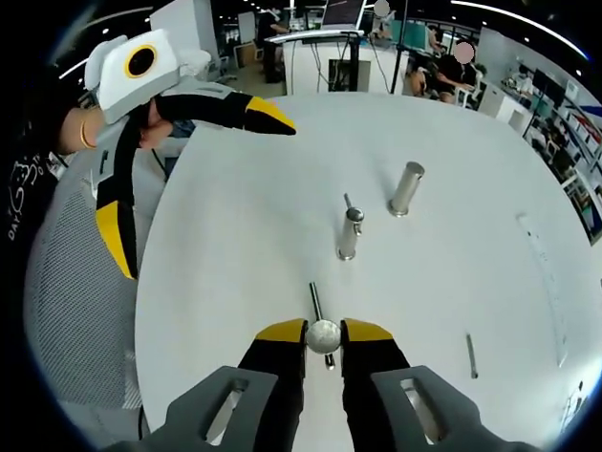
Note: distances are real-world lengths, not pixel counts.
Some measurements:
Distance (pixel (396, 193), pixel (216, 73)): 4456 mm
pixel (201, 248) distance from viewpoint: 206 mm
foreground pick, pixel (182, 351) vs pixel (216, 73): pixel (182, 351)
